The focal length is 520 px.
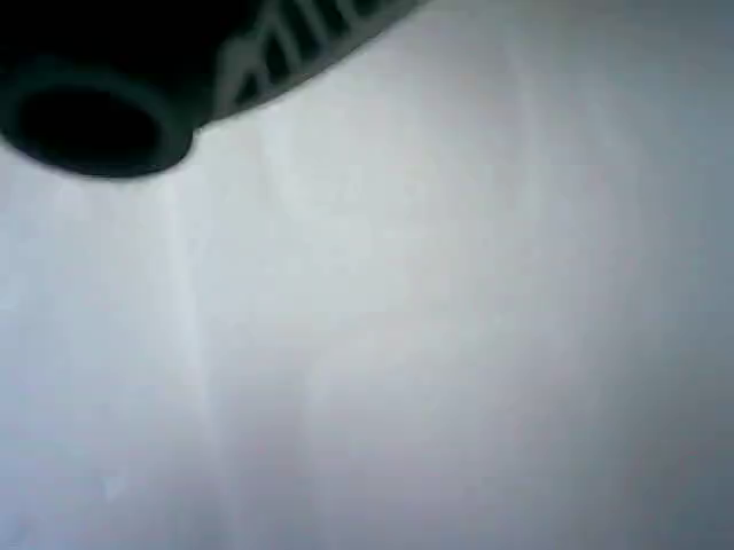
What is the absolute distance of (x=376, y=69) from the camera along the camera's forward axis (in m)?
0.188

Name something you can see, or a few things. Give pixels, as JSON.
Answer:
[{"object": "black sleeve", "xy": [93, 120]}]

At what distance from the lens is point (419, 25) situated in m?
0.183

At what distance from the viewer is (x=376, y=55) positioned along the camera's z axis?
187 mm

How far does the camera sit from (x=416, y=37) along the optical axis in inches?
7.27

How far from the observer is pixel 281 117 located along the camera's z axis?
0.194 m

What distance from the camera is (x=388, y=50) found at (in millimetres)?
186

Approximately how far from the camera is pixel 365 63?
0.188 metres
